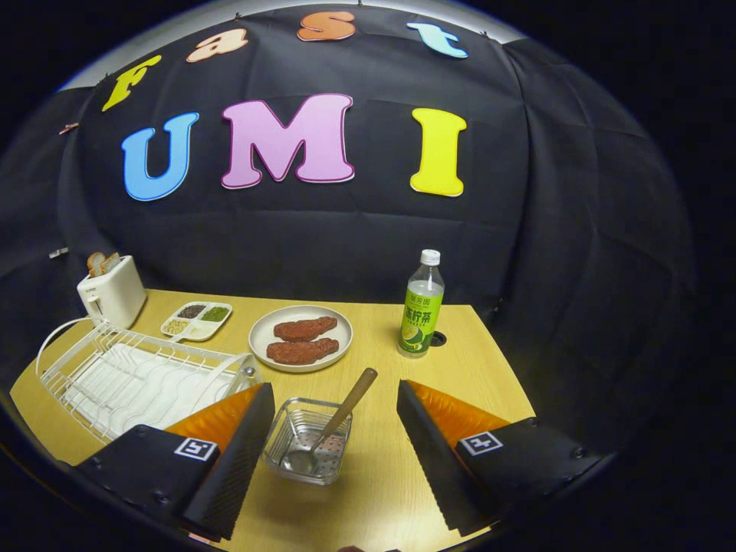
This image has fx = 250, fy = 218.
Is the wooden handle at [330, 429] nearer the camera than the spot at pixel [358, 431], or is it the reverse? Answer: the wooden handle at [330, 429]
Is the spot at pixel [241, 378] nearer the camera than the spot at pixel [390, 389], or is it the reverse? Answer: the spot at pixel [241, 378]
Is the spot at pixel [218, 146] nearer the camera than the spot at pixel [460, 414], or is it the reverse? Answer: the spot at pixel [460, 414]
Could you estimate how far the spot at pixel [294, 134] is from the camera? Answer: 0.498 metres
Please tell me the depth of the spot at pixel [295, 235] as seen from the camera. Answer: 0.605 metres
